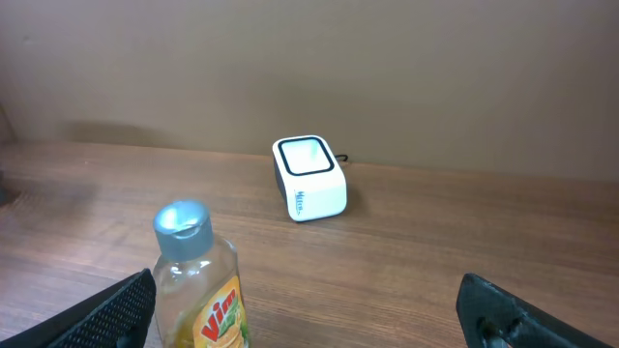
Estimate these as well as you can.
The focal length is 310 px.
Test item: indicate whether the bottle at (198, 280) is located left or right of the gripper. left
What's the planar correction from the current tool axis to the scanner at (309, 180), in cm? right 0.3, down 12.2
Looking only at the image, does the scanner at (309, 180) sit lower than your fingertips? no
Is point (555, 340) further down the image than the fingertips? yes
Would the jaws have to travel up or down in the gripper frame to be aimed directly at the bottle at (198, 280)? down
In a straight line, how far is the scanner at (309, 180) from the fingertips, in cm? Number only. 34.9
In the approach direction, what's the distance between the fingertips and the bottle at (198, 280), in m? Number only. 0.072
